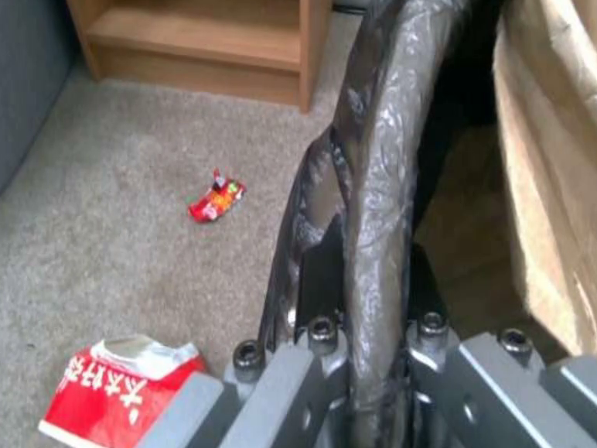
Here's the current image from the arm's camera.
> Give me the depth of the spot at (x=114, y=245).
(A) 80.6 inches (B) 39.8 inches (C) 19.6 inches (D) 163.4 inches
C
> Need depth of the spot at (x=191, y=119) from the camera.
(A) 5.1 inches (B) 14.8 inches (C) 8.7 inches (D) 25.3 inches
D
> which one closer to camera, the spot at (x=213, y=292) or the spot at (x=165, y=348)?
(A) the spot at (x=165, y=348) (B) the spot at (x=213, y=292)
A
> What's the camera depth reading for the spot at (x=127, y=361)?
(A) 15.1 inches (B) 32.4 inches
A
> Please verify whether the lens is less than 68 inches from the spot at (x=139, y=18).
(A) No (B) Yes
B
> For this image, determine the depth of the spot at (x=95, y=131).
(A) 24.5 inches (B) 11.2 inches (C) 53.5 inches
A
